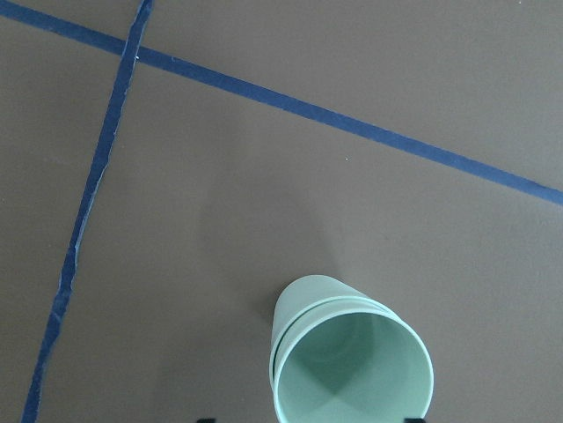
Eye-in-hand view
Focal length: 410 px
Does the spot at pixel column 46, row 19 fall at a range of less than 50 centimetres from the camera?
Yep.
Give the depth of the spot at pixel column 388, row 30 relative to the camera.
Depth: 27.4 centimetres.
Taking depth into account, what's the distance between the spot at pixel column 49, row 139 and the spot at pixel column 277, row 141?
Estimated: 14.5 centimetres.
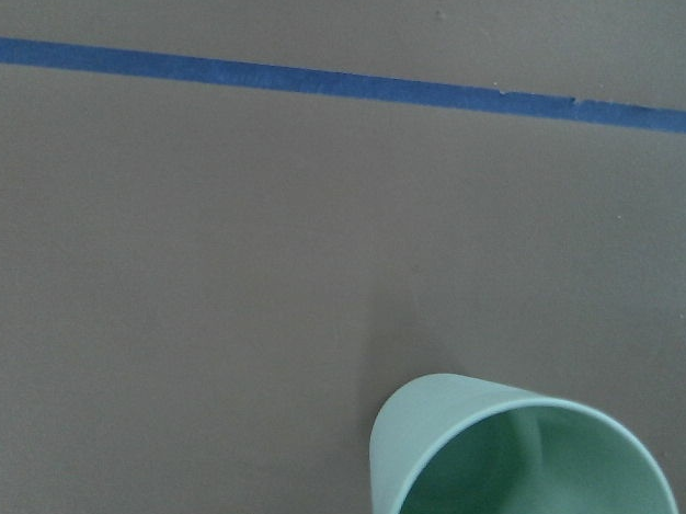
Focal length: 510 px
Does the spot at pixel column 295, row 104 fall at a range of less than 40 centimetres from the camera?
Yep.
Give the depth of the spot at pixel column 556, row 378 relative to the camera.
Depth: 21.2 centimetres.
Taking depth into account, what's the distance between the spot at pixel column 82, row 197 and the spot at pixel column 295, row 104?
Estimated: 9.1 centimetres.
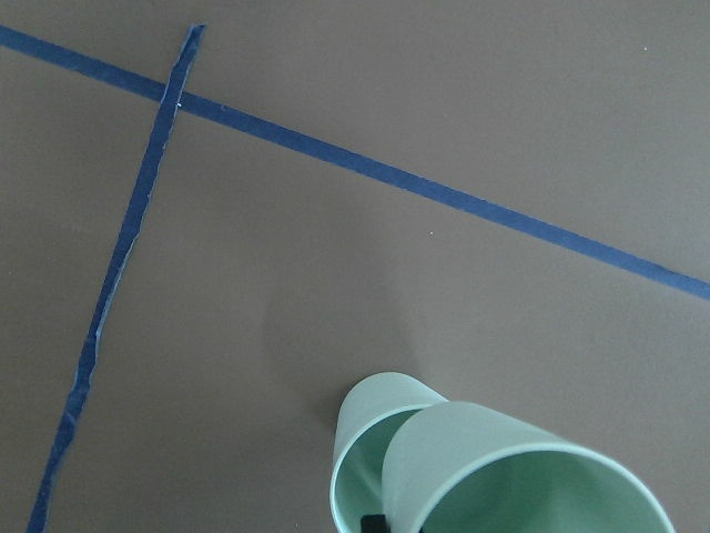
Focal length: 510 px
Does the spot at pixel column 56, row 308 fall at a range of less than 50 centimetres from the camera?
Yep.
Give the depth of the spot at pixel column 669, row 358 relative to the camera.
Depth: 31.4 centimetres.
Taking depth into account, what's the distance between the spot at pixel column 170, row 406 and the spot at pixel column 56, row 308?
Estimated: 8.0 centimetres.
